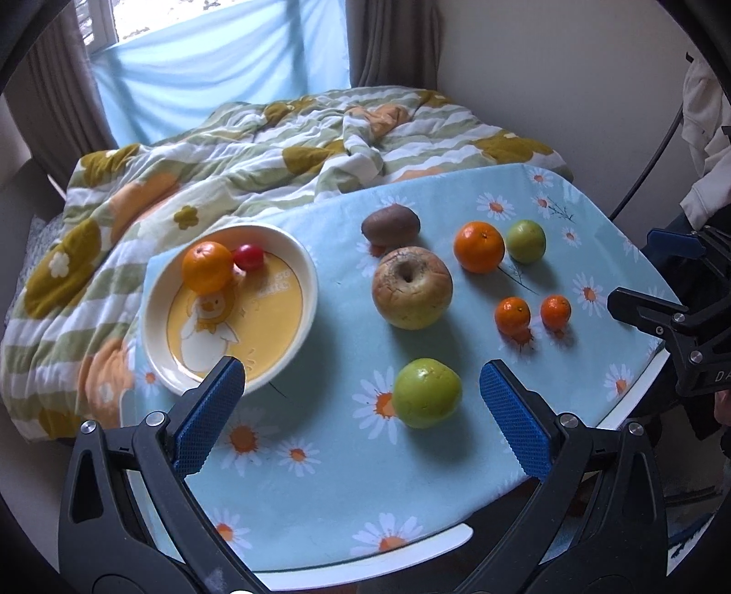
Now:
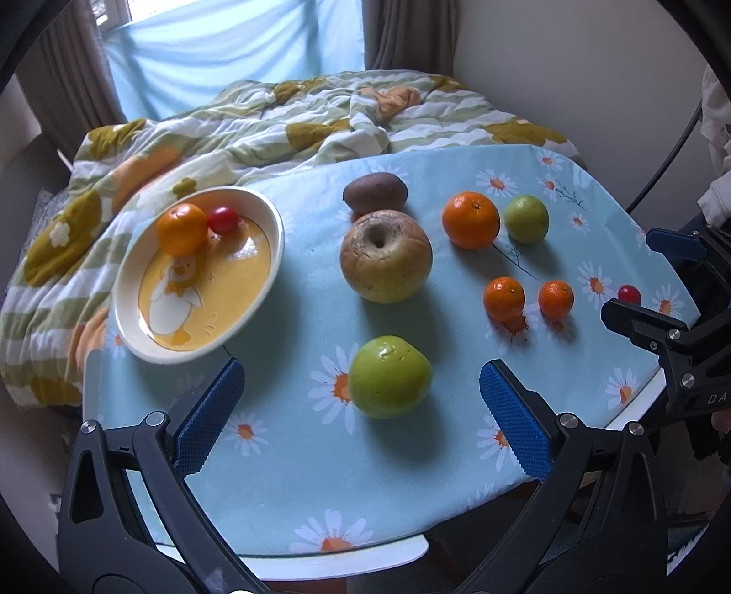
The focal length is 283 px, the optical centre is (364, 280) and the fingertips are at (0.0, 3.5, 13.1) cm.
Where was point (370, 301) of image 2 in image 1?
[401, 328]
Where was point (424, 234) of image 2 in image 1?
[445, 267]
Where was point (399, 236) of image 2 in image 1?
[426, 272]
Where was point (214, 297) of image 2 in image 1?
[249, 332]
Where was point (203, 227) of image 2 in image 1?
[229, 264]
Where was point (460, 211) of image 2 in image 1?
[470, 241]
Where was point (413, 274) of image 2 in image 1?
[440, 304]
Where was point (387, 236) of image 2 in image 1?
[415, 272]
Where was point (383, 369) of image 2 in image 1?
[426, 388]
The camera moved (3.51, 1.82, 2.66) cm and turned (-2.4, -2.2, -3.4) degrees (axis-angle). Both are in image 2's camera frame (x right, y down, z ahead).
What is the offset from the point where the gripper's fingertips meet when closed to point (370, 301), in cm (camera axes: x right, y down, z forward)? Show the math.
In image 1: (401, 328)
Lens distortion: small
Without the rotation = (401, 328) rotated by (2.4, 2.2, 3.4) degrees = (409, 319)
Parallax in x = 409 - 370 = 39 px
Pixels from centre = 409 - 364 = 45 px
Depth = (focal length * move right - pixels from centre * move ahead) / parallax = (283 * 3.51 - 45 * 2.66) / 39 = (993.33 - 119.7) / 39 = 873.63 / 39 = 22.4 cm
Right of the camera = (x - centre x) * depth / focal length = (370 - 364) * 22.4 / 283 = 0.5 cm
Down from the camera = (y - centre y) * depth / focal length = (301 - 280) * 22.4 / 283 = 1.7 cm
From the fingertips = (right, down, depth) - fingertips = (0.5, 1.7, 22.4) - (0.0, 3.5, 13.1) = (0.5, -1.8, 9.3) cm
Between the fingers? no
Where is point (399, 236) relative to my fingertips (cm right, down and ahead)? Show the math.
In image 1: (426, 272)
Lens distortion: small
Without the rotation = (426, 272) rotated by (2.4, 2.2, 3.4) degrees = (438, 264)
Parallax in x = 438 - 399 = 39 px
Pixels from centre = 438 - 364 = 74 px
Depth = (focal length * move right - pixels from centre * move ahead) / parallax = (283 * 3.51 - 74 * 2.66) / 39 = (993.33 - 196.84) / 39 = 796.49 / 39 = 20.4 cm
Right of the camera = (x - centre x) * depth / focal length = (399 - 364) * 20.4 / 283 = 2.5 cm
Down from the camera = (y - centre y) * depth / focal length = (236 - 280) * 20.4 / 283 = -3.2 cm
From the fingertips = (right, down, depth) - fingertips = (2.5, -3.2, 20.4) - (0.0, 3.5, 13.1) = (2.5, -6.7, 7.3) cm
Between the fingers? no
